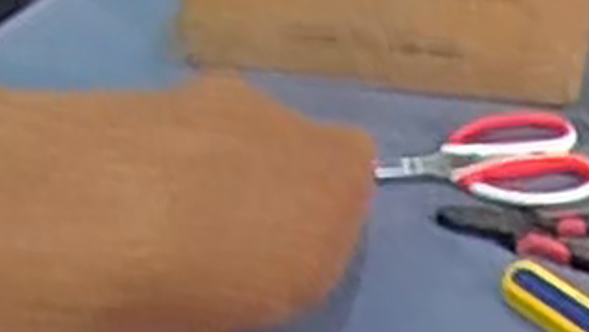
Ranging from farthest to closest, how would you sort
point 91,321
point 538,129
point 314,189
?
point 538,129 → point 314,189 → point 91,321

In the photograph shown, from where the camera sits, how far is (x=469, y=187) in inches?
37.83

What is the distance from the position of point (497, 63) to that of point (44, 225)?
393 mm

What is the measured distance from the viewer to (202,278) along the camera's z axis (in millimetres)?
780

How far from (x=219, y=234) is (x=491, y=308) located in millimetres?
174

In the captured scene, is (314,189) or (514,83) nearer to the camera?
(314,189)

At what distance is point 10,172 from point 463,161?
1.028 feet

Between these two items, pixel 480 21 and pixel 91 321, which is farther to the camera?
pixel 480 21

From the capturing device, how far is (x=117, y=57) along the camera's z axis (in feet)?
3.708

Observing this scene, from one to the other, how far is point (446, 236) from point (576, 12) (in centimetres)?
20.7

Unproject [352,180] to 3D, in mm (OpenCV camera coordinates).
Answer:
(35, 9, 869)

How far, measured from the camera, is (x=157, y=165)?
2.786ft

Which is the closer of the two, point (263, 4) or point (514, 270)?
point (514, 270)

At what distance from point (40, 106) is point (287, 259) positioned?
0.222 m

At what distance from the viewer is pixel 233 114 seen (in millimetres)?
896

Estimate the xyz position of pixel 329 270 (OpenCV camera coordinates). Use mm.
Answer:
(20, 59, 805)

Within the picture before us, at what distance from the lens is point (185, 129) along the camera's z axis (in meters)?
0.872

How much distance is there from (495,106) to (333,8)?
13.8 cm

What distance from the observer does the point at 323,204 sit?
845 mm

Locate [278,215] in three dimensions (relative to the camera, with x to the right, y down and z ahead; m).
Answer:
(-0.009, 0.029, 0.826)

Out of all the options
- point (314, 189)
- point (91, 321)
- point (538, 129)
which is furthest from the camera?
point (538, 129)

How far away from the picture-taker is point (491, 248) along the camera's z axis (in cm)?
90.9

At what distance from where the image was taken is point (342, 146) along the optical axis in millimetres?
894
